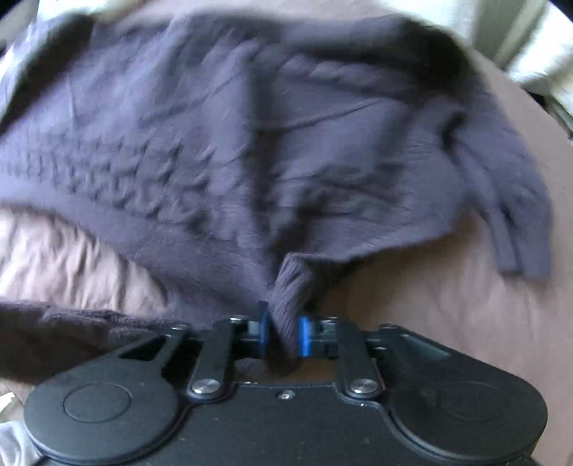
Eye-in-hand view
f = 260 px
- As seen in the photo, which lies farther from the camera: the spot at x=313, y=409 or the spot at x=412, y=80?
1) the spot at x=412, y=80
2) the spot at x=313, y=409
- 1) the spot at x=412, y=80
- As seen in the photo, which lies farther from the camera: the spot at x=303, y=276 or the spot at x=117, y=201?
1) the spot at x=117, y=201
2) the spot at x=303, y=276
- 1) the spot at x=117, y=201
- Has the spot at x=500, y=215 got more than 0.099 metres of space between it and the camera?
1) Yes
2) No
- 1) Yes
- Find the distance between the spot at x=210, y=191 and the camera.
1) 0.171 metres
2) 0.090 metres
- 1) 0.171 metres
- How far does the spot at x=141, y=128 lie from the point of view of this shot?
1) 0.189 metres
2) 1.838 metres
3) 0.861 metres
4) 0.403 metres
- 1) 0.189 metres
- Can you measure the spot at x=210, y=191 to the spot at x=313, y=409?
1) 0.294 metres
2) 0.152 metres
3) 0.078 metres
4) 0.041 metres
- 2) 0.152 metres
